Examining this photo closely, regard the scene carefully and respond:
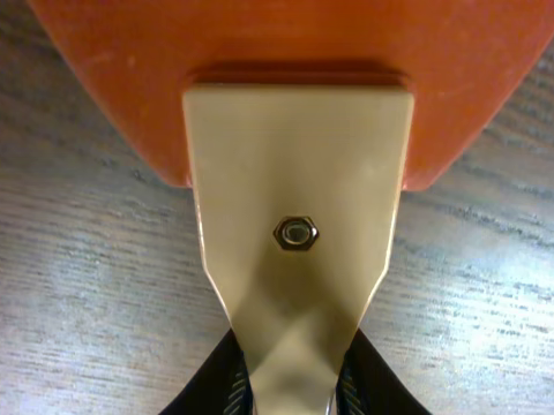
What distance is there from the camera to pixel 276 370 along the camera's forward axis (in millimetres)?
79

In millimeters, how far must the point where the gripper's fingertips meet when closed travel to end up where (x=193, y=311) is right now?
27

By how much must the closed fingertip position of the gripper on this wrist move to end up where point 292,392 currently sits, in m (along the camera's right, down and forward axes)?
(-0.001, 0.007, -0.013)

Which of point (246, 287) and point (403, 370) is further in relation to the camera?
point (403, 370)

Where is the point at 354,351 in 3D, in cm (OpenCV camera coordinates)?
(1.6, 2.9, 7.4)

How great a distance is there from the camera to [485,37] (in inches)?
2.08

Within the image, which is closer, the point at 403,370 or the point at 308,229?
the point at 308,229

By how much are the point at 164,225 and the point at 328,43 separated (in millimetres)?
53

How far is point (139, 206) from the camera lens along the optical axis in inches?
3.29

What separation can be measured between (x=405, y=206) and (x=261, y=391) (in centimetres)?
5.1

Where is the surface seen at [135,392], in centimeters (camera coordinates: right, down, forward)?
(-4.1, 5.4, 11.1)

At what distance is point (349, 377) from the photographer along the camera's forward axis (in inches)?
2.82

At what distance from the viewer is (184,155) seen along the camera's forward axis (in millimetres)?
64

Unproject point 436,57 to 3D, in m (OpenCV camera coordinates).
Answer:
(0.024, -0.022, 0.054)

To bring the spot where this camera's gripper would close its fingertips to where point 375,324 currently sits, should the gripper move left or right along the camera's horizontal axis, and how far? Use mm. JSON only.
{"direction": "right", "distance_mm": 21}

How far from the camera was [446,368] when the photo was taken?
99 mm

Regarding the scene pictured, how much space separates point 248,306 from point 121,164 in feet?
0.129

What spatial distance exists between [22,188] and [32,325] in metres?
0.040

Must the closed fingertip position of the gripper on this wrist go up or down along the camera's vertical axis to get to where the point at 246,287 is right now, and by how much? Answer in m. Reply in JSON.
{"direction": "up", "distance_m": 0.019}

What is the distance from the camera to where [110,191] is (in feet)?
0.270

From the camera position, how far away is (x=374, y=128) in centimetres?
5.6

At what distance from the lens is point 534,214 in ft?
0.256

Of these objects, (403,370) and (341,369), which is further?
(403,370)

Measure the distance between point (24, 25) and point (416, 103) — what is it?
69 millimetres

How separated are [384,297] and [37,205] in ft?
0.270
